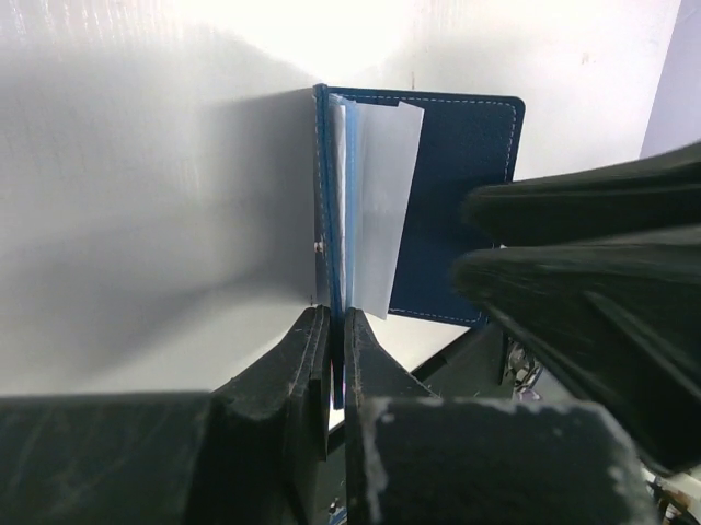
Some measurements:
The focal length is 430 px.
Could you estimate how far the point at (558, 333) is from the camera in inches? 4.8 inches
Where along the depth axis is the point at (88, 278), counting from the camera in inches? 5.4 inches
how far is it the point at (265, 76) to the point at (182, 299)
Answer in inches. 3.5 inches
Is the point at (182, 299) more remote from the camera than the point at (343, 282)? Yes
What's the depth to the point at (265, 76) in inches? 6.3 inches
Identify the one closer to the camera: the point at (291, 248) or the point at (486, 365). The point at (291, 248)
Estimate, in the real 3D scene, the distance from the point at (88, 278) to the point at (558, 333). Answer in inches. 5.7 inches
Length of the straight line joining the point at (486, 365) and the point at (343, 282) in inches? 12.2 inches
